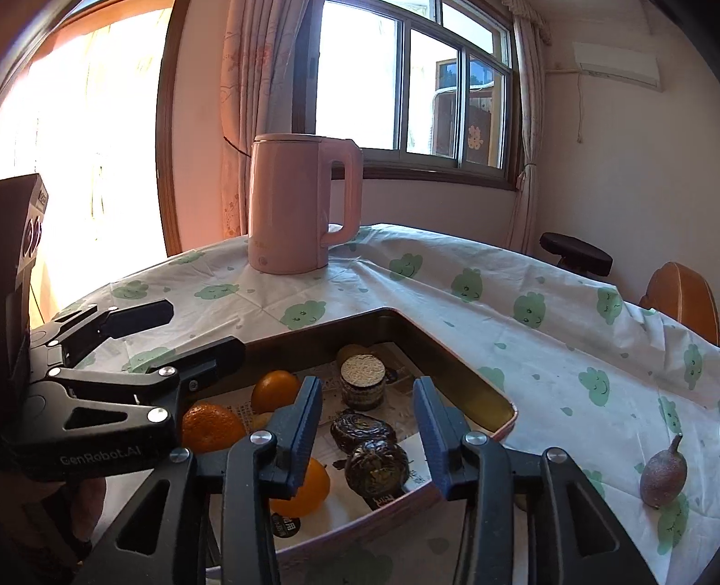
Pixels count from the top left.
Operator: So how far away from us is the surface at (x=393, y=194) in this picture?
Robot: 1.378 m from the camera.
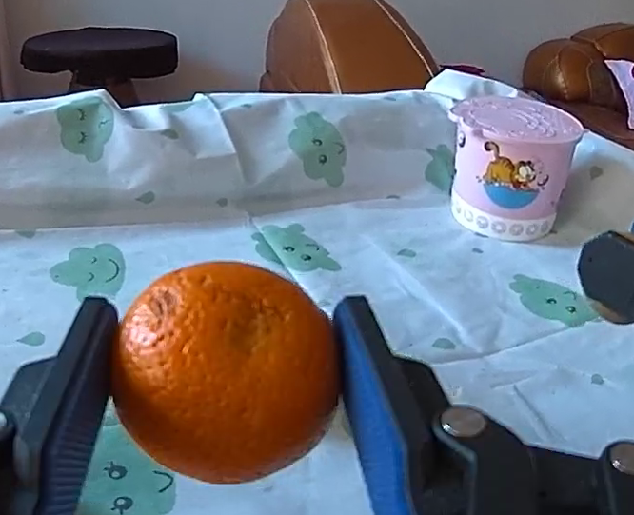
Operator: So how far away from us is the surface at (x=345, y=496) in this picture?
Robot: 0.209 m from the camera.
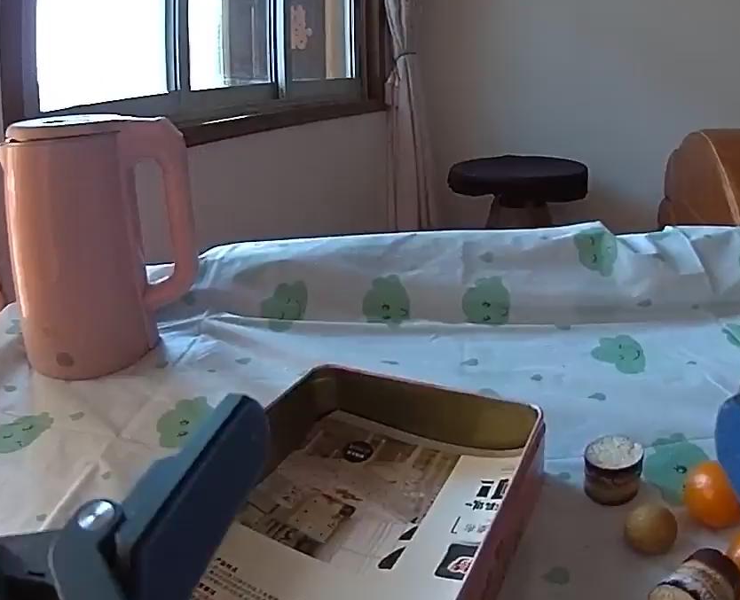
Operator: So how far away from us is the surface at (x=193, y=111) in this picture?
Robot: 1.504 m from the camera.
